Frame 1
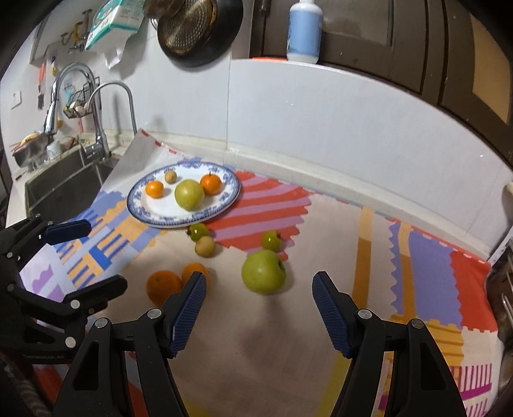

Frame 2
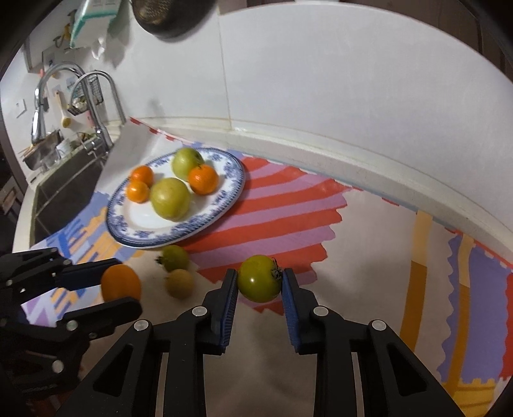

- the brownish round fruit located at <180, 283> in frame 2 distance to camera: 15 cm.
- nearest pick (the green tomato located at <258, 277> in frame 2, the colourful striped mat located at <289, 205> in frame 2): The green tomato.
